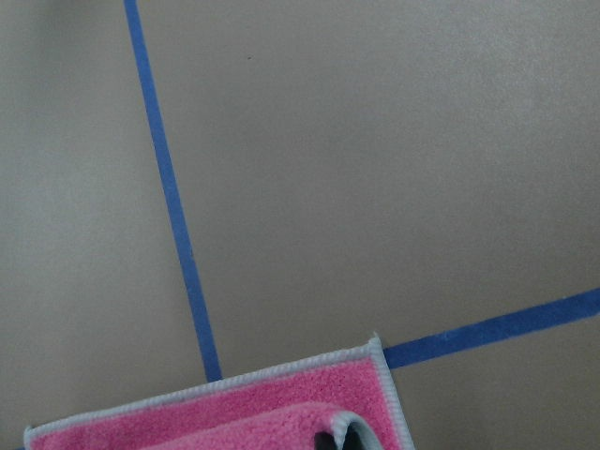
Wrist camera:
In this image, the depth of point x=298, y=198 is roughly 23.9 cm.
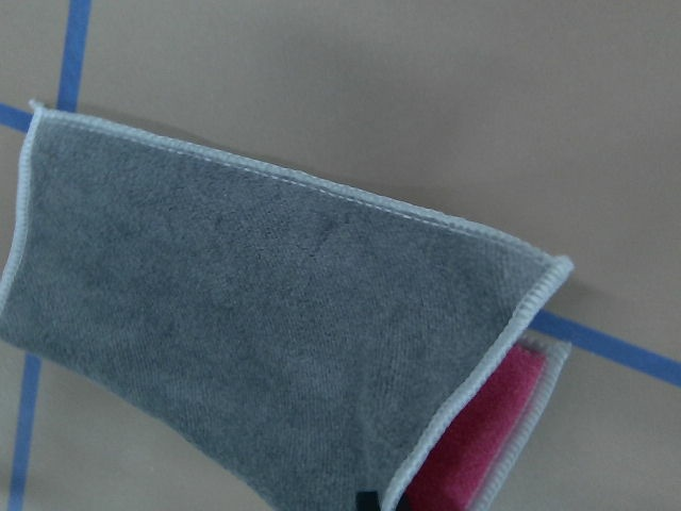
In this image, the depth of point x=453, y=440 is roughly 19.6 cm.
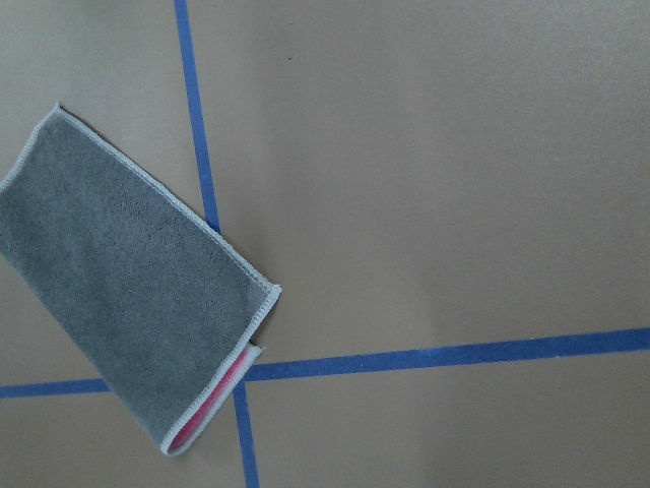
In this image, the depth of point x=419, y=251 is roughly 25.6 cm.
